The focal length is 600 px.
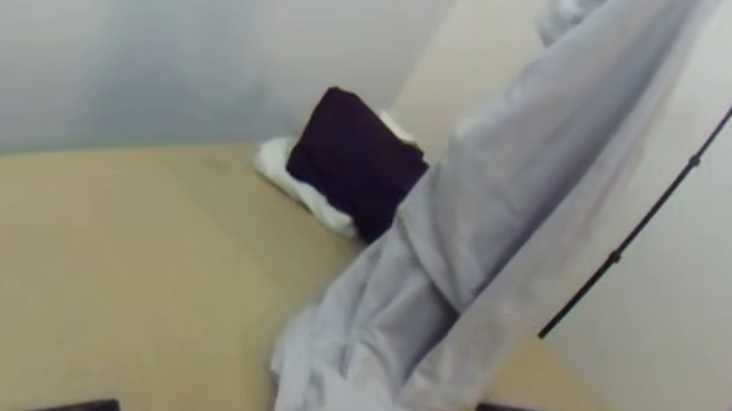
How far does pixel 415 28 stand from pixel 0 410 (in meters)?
1.04

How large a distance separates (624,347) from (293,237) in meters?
1.27

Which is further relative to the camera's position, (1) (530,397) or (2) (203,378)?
(1) (530,397)

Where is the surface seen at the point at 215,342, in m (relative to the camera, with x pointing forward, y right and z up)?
(0.500, -0.130, -0.118)

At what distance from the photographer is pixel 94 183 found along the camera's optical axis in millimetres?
580

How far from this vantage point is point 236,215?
676mm

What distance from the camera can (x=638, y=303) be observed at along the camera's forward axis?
1547mm

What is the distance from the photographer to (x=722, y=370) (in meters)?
1.46

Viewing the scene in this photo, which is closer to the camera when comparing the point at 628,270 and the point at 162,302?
the point at 162,302

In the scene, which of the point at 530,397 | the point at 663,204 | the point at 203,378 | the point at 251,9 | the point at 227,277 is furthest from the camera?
the point at 663,204

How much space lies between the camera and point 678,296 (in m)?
1.49

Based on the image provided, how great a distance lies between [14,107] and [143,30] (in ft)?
0.63

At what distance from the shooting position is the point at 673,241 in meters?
1.47

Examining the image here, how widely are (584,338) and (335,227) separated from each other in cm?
116.7

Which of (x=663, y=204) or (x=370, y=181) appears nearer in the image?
(x=370, y=181)

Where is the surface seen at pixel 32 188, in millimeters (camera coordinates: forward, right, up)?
(520, -321, 22)

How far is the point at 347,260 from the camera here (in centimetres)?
73.1

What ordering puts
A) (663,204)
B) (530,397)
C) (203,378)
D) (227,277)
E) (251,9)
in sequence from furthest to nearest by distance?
(663,204) → (251,9) → (530,397) → (227,277) → (203,378)

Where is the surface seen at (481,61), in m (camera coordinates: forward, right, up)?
(1.227, 0.246, 0.303)

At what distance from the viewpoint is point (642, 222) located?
149.4 cm

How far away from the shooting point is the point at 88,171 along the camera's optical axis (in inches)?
23.21

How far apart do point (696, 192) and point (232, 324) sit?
1.35 metres

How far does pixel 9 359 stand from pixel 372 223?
0.47m
